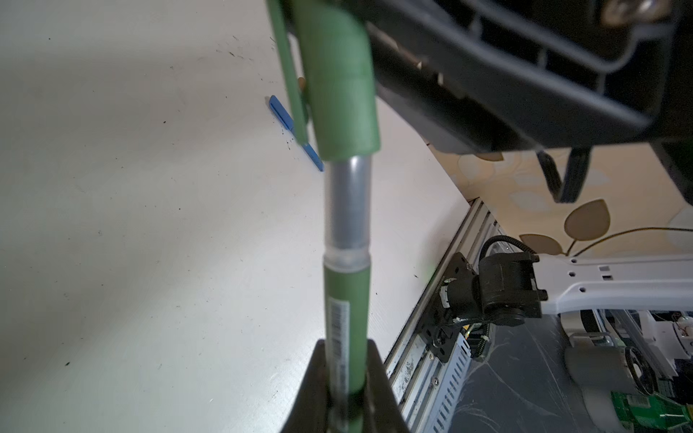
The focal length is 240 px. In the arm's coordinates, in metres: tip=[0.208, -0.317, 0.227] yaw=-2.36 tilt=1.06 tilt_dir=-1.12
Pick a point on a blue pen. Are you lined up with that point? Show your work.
Blue pen: pixel (275, 105)
Where the gripper would land, going straight down: (240, 359)
Gap right in the image ≈ -0.016 m, ignoring height (the point only appears right of the landing spot because of the viewpoint)
Gap up in the image ≈ 0.329 m
Image right, in the arm's axes = (cos(yaw), sin(yaw)) = (cos(-2.36), sin(-2.36)) = (-0.710, -0.704)
Image up, in the arm's axes = (-sin(yaw), cos(yaw)) = (0.704, -0.710)
Move = gap right × image right + gap up × image up = -0.016 × (-0.710, -0.704) + 0.329 × (0.704, -0.710) = (0.243, -0.222) m
Goal = tip + move = (0.208, -0.317) + (0.243, -0.222) = (0.451, -0.539) m
Distance to move = √(0.243² + (-0.222)²) = 0.329 m
Lined up (within 0.02 m)? 0.329 ≥ 0.02, so no
